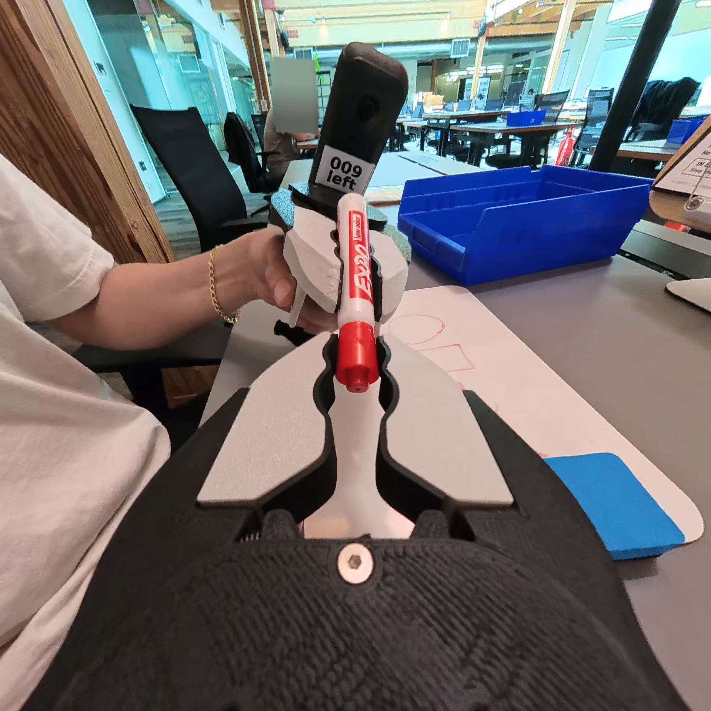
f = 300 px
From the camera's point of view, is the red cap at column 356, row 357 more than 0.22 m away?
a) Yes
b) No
b)
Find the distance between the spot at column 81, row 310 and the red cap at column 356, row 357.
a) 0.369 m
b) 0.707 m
a)
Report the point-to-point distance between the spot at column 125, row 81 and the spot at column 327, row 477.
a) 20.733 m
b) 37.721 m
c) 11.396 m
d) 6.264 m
d)
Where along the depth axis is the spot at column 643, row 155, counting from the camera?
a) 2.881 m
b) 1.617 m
b)
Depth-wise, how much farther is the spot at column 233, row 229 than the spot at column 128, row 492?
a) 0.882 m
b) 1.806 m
a)
